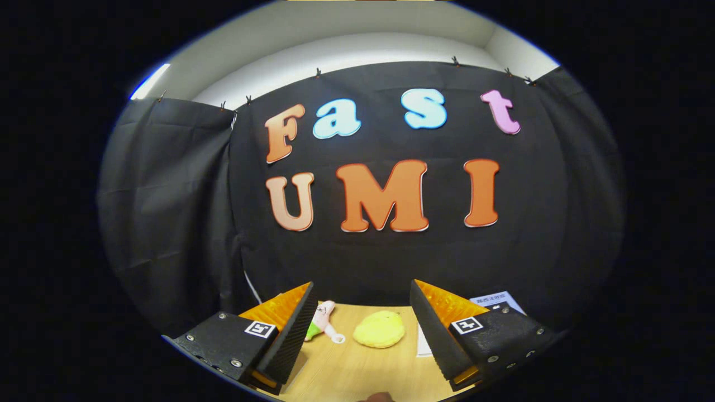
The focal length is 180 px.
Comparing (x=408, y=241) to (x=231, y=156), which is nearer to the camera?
(x=408, y=241)

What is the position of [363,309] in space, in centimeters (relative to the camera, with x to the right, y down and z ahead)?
(0.7, 49.8, 67.8)

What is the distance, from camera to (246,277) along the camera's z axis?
3.031 ft

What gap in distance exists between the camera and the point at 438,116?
0.588 meters

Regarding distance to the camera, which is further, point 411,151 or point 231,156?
point 231,156

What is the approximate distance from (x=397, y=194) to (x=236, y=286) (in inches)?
42.94

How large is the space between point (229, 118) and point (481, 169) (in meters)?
1.472

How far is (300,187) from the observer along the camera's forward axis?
79.4 cm

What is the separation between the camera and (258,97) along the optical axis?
0.809 m

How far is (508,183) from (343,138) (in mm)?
704

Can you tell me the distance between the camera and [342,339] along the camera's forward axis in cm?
47.0

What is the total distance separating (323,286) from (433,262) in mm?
556

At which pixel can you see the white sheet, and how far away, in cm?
(497, 302), 43.7 cm

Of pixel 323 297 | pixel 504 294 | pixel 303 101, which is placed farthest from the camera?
pixel 323 297

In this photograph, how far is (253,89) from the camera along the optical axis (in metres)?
0.848

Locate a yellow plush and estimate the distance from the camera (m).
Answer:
(380, 329), 0.418 m

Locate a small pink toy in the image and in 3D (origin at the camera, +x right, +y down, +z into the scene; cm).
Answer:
(324, 321), at (-13.3, 45.5, 52.0)

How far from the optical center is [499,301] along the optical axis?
0.435 m

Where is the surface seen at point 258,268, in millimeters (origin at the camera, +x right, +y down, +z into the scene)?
(-648, 428, 958)

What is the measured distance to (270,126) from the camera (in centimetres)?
80.1

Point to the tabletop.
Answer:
[357,374]
